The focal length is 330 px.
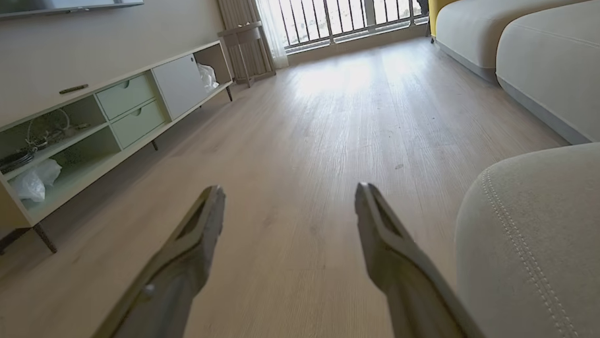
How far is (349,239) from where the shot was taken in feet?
2.918

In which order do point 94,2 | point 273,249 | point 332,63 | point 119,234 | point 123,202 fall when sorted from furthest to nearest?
1. point 332,63
2. point 94,2
3. point 123,202
4. point 119,234
5. point 273,249

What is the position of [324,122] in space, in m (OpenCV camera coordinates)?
(0.125, -0.242, 1.699)

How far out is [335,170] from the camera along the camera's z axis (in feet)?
4.017

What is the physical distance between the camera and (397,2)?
10.417 ft

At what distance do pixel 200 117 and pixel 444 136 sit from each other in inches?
68.63

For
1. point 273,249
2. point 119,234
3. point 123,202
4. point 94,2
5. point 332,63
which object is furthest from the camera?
point 332,63

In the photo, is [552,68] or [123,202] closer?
[552,68]

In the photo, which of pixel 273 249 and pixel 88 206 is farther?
pixel 88 206

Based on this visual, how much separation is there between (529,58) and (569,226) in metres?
1.031

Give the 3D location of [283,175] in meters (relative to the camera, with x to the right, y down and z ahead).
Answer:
(-0.067, 0.024, 1.299)

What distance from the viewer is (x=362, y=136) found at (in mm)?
1435

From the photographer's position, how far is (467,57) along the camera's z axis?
1683 millimetres

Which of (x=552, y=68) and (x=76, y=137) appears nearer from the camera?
(x=552, y=68)

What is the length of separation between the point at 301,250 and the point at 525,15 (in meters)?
1.234

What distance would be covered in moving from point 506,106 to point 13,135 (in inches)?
78.00

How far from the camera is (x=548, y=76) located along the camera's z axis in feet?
3.279

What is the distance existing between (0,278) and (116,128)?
714 millimetres

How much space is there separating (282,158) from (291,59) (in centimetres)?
231.9

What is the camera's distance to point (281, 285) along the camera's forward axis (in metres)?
0.808

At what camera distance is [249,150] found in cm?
159.9

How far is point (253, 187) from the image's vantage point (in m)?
1.268

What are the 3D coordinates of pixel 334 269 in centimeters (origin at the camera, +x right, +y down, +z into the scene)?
(8.2, 23.9, 81.0)
